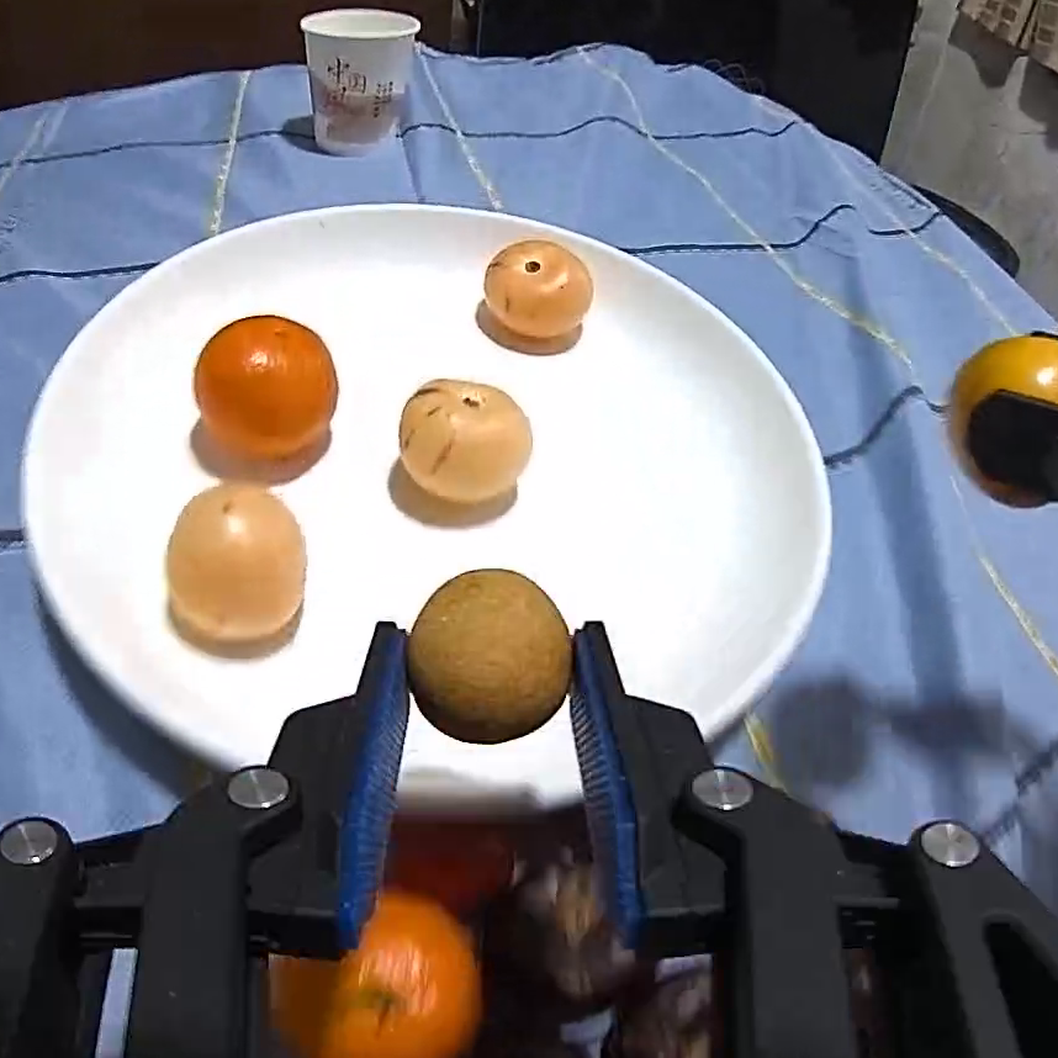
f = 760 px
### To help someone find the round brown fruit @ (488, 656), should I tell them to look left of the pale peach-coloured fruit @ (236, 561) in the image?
No.

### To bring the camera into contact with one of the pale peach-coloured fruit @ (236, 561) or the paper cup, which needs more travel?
The paper cup.

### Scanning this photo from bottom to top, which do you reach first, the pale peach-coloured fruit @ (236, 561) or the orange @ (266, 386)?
The pale peach-coloured fruit.

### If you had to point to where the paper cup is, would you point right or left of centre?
Left.

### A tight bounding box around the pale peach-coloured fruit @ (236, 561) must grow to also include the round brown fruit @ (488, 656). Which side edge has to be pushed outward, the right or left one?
Right.

